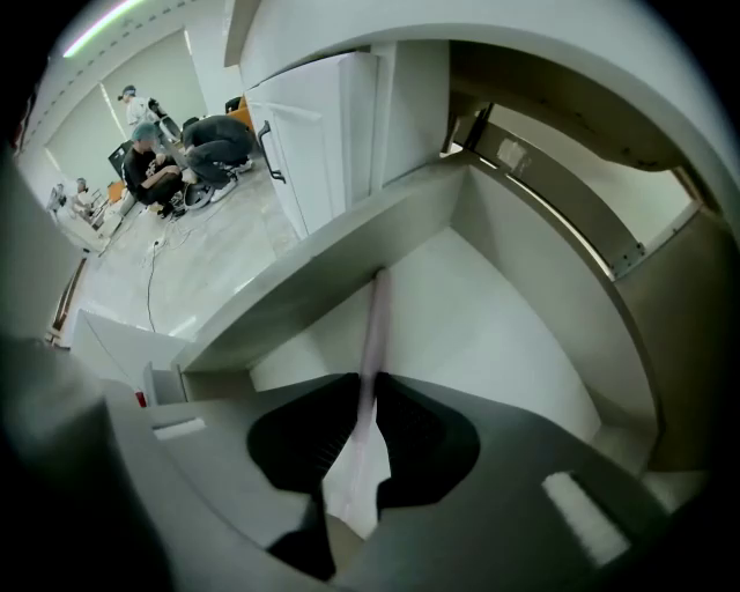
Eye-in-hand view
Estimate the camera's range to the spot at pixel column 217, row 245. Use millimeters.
814

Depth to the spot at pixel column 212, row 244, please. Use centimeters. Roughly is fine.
82

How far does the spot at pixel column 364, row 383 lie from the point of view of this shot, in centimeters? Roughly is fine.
10

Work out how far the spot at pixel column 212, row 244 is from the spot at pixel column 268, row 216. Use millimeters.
394

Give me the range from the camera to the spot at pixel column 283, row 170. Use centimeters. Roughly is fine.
25

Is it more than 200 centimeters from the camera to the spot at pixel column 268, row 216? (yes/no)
No

